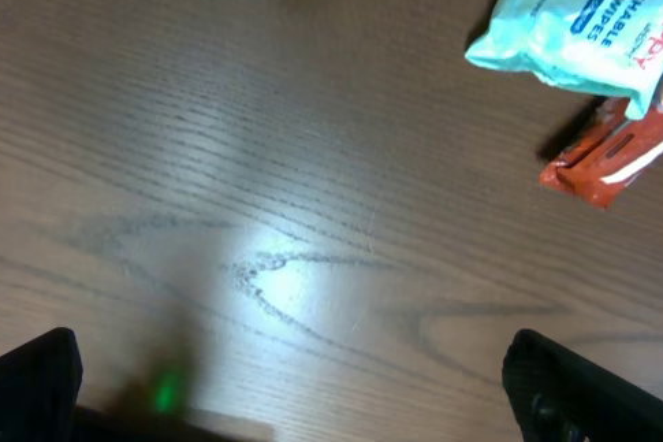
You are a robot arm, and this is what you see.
[request] Turn this photo upside down. Is the white strip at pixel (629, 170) then to the right or left of the gripper?
[reply] Left
[request] Relative to the gripper in the camera image, which side does the white strip occupy, left or right?
[reply] Right
[request] Sorting the teal pack and the white strip by pixel row counted from the top, largest first, which ends up first in the list: the white strip or the teal pack?
[reply] The white strip
